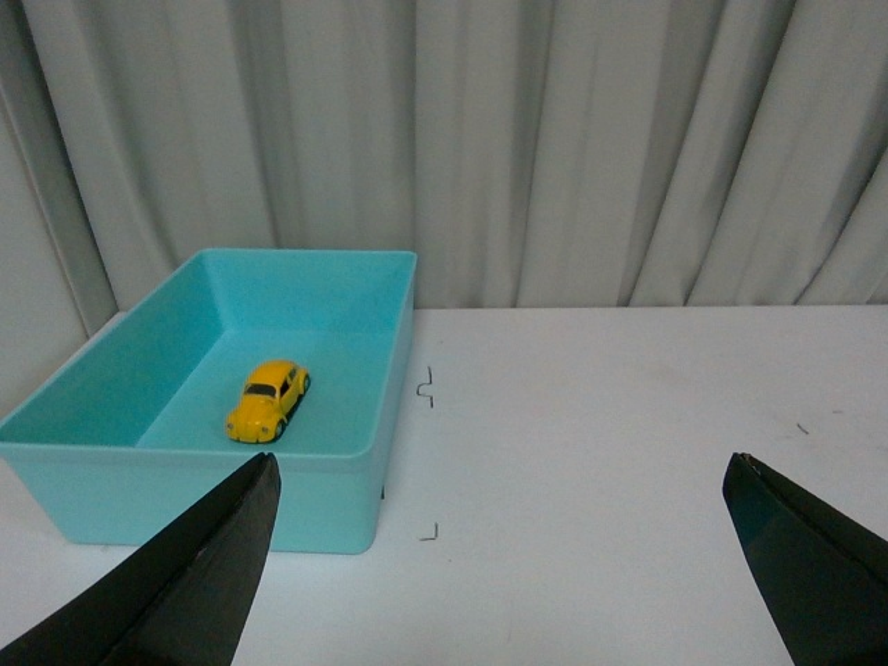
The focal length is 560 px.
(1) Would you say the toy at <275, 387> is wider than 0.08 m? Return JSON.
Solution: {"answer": false}
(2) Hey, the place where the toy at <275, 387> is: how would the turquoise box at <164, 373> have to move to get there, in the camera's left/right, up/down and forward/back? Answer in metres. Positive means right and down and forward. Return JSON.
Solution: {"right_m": 0.118, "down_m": 0.009, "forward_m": -0.047}
